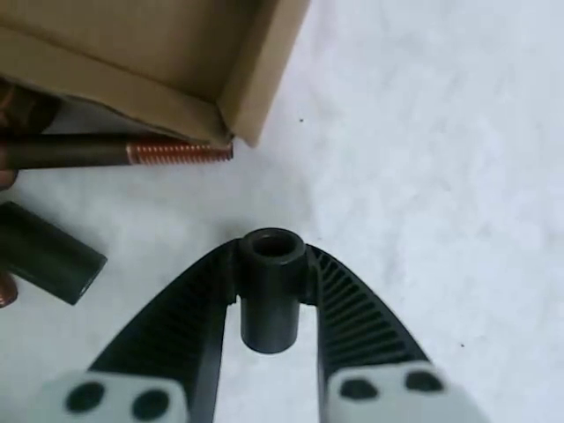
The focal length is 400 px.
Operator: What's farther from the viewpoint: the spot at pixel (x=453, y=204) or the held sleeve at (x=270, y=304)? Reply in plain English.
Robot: Seen from the camera, of the spot at pixel (x=453, y=204) and the held sleeve at (x=270, y=304) the further one is the spot at pixel (x=453, y=204).
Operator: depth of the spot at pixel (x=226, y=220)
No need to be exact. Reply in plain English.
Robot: The spot at pixel (x=226, y=220) is at a depth of 0.14 m.
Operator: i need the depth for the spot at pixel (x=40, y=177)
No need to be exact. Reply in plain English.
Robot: The spot at pixel (x=40, y=177) lies at roughly 0.13 m from the camera.
